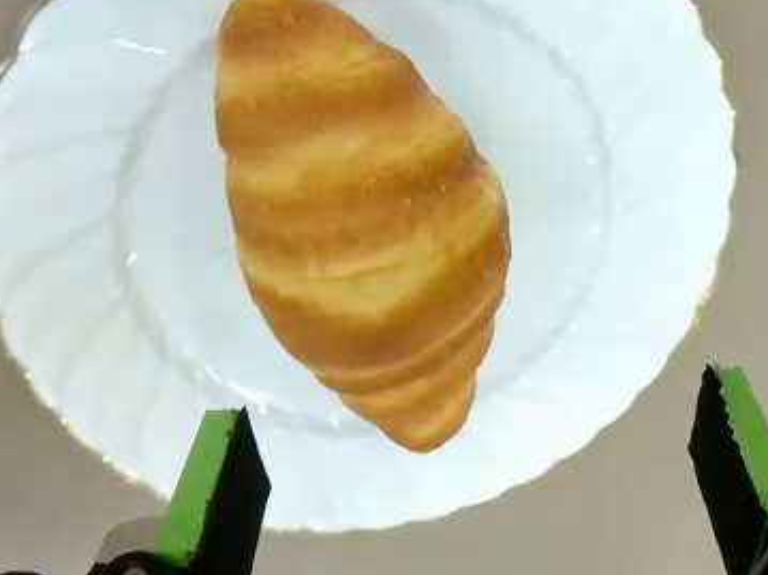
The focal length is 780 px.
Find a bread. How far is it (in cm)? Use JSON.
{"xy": [358, 216], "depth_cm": 17.4}
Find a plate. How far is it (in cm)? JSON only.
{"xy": [625, 52], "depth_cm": 20.7}
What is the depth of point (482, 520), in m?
0.300
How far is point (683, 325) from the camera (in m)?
0.252
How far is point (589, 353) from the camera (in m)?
0.252
